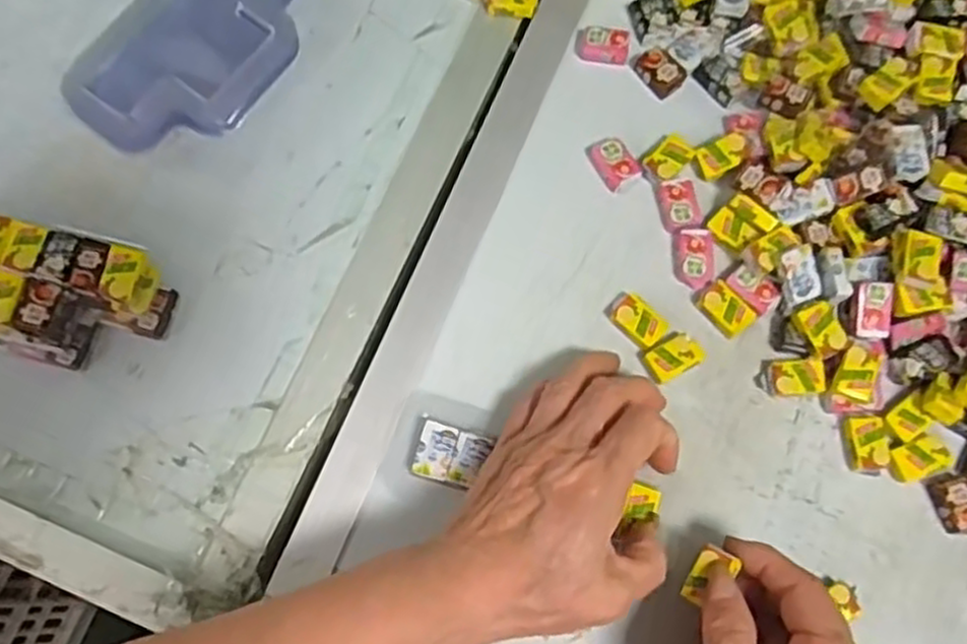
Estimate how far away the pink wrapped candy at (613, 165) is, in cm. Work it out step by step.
Endpoints: (597, 141), (624, 184)
Actual span ≈ 2.7 cm
Span in the image = √((624 - 597)² + (184 - 141)²) = 51 px
Focal length ≈ 770 px
Distance = focal length × actual span / span in the image = 770 × 2.7 / 51 = 40.8 cm
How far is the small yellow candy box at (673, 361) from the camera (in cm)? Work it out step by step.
Endpoints: (648, 375), (697, 342)
Actual span ≈ 2.9 cm
Span in the image = √((697 - 648)² + (375 - 342)²) = 59 px
Distance = focal length × actual span / span in the image = 770 × 2.9 / 59 = 37.8 cm
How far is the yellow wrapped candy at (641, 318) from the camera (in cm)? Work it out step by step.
Endpoints: (615, 298), (659, 341)
Actual span ≈ 3.1 cm
Span in the image = √((659 - 615)² + (341 - 298)²) = 62 px
Distance = focal length × actual span / span in the image = 770 × 3.1 / 62 = 38.5 cm
